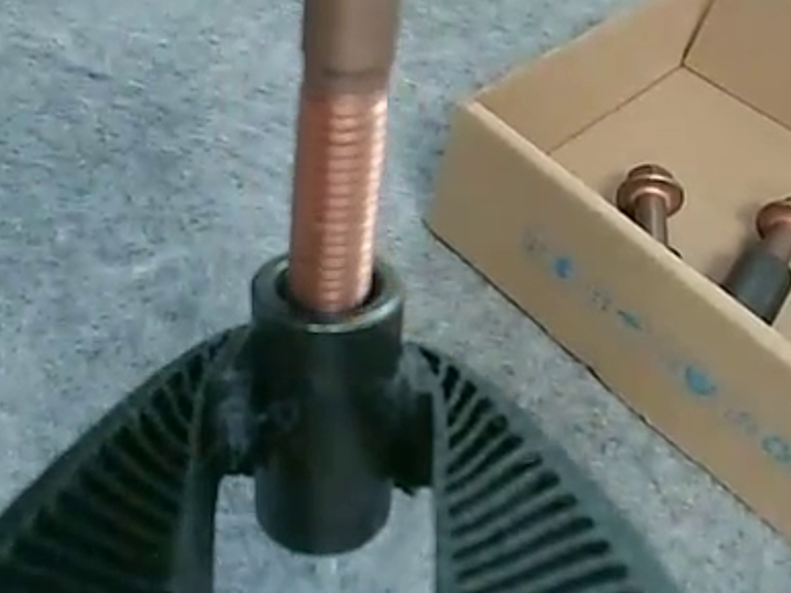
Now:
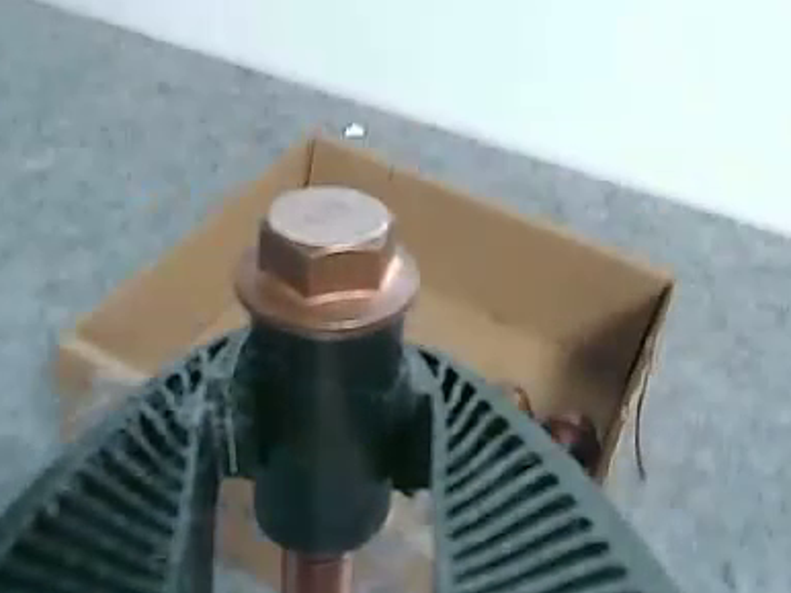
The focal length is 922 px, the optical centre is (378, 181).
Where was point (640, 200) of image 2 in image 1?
out of view
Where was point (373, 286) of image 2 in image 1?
moved
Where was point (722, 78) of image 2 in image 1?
out of view
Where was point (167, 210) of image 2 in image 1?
[540, 13]
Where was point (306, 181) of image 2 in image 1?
[711, 4]
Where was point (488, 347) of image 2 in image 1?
out of view
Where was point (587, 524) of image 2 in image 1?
on the gripper
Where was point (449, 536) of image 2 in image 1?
on the gripper
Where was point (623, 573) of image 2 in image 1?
on the gripper
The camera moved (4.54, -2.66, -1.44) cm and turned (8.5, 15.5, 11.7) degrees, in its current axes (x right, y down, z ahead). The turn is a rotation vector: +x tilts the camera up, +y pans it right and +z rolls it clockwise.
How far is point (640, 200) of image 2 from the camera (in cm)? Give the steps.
Same point in image 1: out of view, so can't triangulate
Depth by eye ≈ 46.9 cm
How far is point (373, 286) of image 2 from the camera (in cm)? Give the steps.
Same point in image 1: it moved, so can't triangulate
Depth by eye ≈ 10.1 cm
